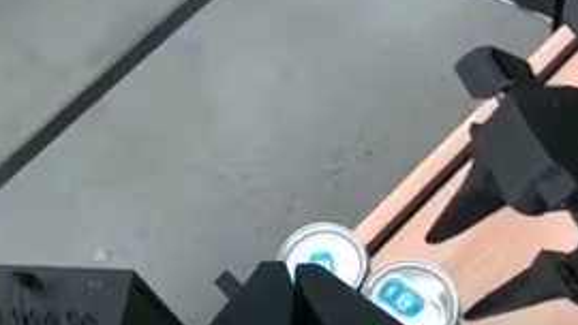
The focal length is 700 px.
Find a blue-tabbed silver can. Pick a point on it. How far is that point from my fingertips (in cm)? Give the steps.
Where the fingertips would meet: pixel (288, 294), depth ~ 11.0 cm
Blue-tabbed silver can: pixel (412, 287), depth ~ 37.2 cm
Ahead = object depth - fingertip depth = 37.2 - 11.0 = 26.2 cm
Right of the fingertips ~ 9.1 cm
Down from the fingertips ~ 4.2 cm
Straight-line distance = sqrt(ahead**2 + right**2 + down**2) = sqrt(26.2**2 + 9.1**2 + 4.2**2) = 28.1 cm
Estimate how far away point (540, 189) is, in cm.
28.7
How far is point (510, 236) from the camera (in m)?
0.505
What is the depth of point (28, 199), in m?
1.884
